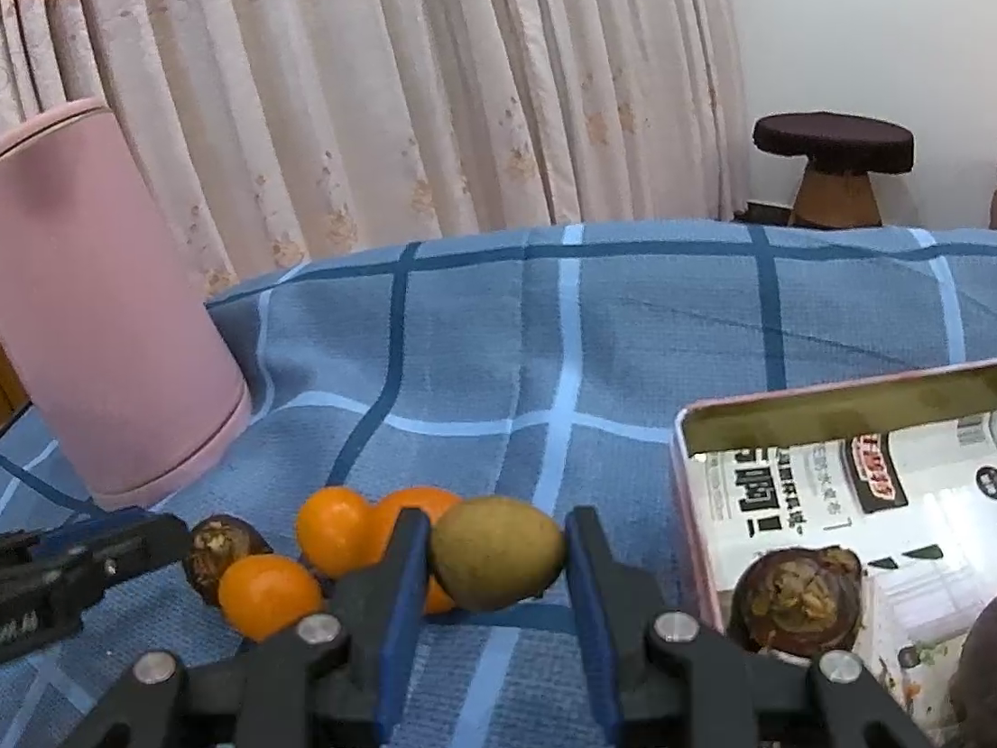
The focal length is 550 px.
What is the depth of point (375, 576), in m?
0.094
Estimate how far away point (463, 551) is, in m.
0.109
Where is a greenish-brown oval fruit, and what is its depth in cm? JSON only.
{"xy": [496, 551], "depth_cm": 10.8}
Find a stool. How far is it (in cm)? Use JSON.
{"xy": [842, 149], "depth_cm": 143.8}
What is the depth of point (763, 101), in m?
2.018
